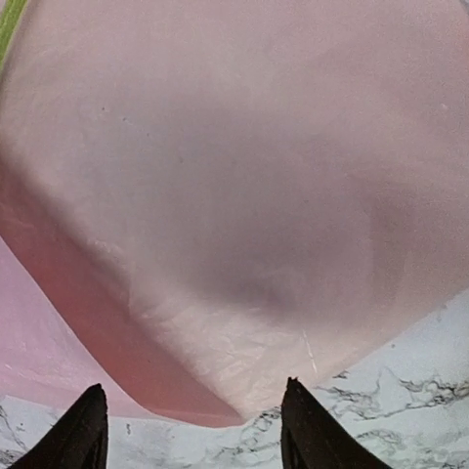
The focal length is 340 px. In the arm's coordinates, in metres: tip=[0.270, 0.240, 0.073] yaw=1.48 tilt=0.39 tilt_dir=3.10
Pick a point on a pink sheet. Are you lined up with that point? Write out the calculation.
Pink sheet: pixel (241, 190)
Going straight down, the gripper lands at: (195, 332)
Error right in the picture: about 0.022 m
Error up in the picture: about 0.067 m
Picture right, in the arm's axes = (cos(yaw), sin(yaw)) = (cos(1.48), sin(1.48)) = (0.091, 0.996)
Picture up, in the arm's axes = (-sin(yaw), cos(yaw)) = (-0.996, 0.091)
Move = error right * picture right + error up * picture up = 0.022 * (0.091, 0.996) + 0.067 * (-0.996, 0.091) = (-0.065, 0.028) m
Goal = tip + move = (0.270, 0.240) + (-0.065, 0.028) = (0.205, 0.268) m
Distance to move = sqrt((-0.065)^2 + 0.028^2) = 0.071 m
Lined up (within 0.02 m)? 0.071 >= 0.02, so no
